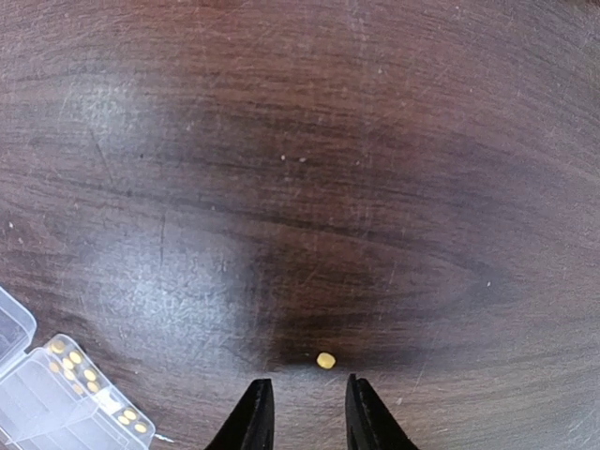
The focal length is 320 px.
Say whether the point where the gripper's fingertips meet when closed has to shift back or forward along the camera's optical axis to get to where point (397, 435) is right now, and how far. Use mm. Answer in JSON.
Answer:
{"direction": "back", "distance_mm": 32}

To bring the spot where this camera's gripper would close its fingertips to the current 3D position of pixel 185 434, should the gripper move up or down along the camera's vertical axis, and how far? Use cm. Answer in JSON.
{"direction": "down", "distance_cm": 3.9}

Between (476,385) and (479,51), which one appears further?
(476,385)

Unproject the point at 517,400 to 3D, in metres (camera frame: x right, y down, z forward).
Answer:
(0.104, 0.086, 0.114)

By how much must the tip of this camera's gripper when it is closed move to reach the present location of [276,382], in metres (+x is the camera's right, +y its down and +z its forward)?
(-0.012, 0.002, 0.012)

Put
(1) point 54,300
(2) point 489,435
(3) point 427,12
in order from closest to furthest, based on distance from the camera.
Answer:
(3) point 427,12 < (1) point 54,300 < (2) point 489,435

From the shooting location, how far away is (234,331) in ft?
0.322

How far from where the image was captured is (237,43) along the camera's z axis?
0.077 metres

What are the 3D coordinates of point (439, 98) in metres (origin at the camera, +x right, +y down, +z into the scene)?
(0.039, -0.036, 0.082)

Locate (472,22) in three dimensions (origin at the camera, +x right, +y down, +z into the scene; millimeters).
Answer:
(52, -62, 75)

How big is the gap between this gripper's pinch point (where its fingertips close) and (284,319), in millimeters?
26

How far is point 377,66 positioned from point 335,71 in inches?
0.47

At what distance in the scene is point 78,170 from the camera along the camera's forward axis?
3.30 inches

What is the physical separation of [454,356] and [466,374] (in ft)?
0.045

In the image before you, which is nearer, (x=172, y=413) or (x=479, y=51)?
(x=479, y=51)

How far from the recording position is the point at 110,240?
0.294ft

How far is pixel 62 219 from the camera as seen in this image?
8.8 centimetres

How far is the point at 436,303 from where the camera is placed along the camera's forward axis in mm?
97

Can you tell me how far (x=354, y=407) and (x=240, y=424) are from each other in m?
0.032

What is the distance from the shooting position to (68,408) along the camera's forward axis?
0.297 ft

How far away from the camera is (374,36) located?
0.253ft

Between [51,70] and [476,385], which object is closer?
[51,70]

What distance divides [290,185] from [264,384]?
6.0cm

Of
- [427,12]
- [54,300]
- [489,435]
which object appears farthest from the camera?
[489,435]

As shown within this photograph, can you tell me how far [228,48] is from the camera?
0.253 ft

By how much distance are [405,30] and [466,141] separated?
3.7 centimetres

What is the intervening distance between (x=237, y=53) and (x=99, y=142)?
50 mm
